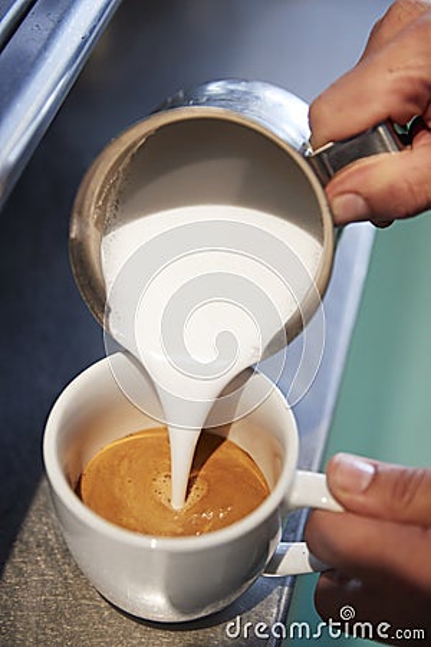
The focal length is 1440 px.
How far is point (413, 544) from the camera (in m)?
0.509
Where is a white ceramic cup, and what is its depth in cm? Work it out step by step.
Location: (178, 558)
Opposite edges: (43, 452), (319, 564)
Span in the image = sqrt((319 - 43)^2 + (564 - 452)^2) = 298 px
Actual span: about 10.3 cm
Distance from the camera = focal length * actual span / span in the image = 1440 * 10.3 / 298 = 49.8 cm
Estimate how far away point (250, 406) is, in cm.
54.3
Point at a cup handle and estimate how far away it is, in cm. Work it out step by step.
Location: (299, 551)
Opposite edges: (289, 574), (318, 473)
Span in the image = sqrt((318 - 289)^2 + (574 - 473)^2) = 105 px
Actual span: about 3.8 cm
Distance from the camera = focal length * actual span / span in the image = 1440 * 3.8 / 105 = 52.1 cm
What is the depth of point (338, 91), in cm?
53.1
